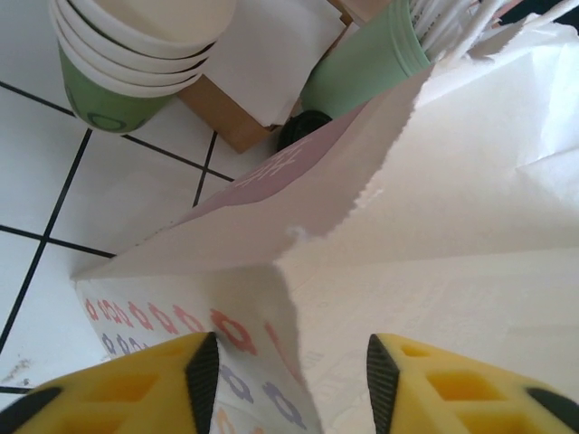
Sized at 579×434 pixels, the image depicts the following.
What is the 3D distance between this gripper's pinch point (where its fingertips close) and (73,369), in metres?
0.235

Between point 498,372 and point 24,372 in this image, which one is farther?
point 24,372

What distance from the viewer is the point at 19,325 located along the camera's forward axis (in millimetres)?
242

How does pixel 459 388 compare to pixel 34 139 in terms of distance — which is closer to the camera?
pixel 459 388

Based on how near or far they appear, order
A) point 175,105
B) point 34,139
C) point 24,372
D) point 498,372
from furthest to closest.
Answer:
point 175,105 > point 34,139 > point 24,372 > point 498,372

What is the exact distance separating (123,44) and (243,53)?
0.590ft

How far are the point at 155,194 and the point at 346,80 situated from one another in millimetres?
218

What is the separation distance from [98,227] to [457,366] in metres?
0.277

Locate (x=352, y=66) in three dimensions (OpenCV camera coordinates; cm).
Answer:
(6.4, -15.1, 35.3)

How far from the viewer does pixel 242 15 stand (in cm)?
34.2

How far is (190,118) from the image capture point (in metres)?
0.338

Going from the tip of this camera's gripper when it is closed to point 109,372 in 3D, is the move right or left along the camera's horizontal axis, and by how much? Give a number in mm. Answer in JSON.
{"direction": "left", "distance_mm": 37}

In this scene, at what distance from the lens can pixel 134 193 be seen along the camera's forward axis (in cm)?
29.9

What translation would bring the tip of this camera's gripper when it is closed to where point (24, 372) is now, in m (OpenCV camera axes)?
(-0.179, 0.069, 0.145)

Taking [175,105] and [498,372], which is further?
[175,105]

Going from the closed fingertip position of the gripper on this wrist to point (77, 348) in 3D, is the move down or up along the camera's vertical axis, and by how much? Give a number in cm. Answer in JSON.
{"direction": "down", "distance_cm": 6.0}

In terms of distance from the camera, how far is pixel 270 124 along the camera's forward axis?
1.047ft

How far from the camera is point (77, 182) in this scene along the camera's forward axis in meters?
0.276

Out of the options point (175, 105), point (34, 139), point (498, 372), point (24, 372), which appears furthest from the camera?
point (175, 105)

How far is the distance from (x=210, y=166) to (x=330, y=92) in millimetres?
154

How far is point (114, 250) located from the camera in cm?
28.2

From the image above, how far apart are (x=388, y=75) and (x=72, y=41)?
25.2 cm

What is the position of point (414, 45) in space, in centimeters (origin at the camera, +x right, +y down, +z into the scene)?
(10.6, -14.5, 29.6)

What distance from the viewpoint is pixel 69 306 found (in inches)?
10.21

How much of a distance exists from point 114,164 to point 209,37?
159mm

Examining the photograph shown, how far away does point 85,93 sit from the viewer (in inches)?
9.00

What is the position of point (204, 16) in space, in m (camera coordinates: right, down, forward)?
(-0.044, -0.105, 0.184)
